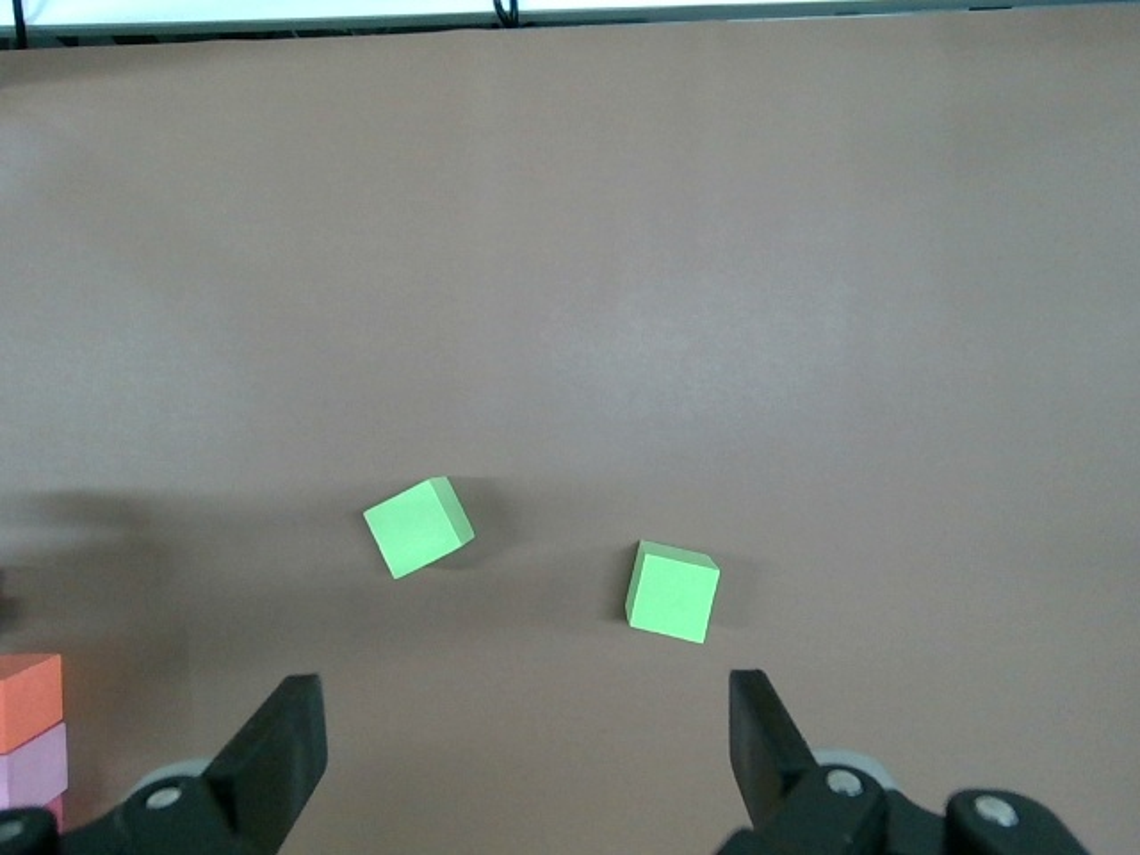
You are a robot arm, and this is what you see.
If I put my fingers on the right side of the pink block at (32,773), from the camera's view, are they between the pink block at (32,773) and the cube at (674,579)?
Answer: yes
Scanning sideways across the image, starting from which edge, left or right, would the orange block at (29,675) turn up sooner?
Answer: left
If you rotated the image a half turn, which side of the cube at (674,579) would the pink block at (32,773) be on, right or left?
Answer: right
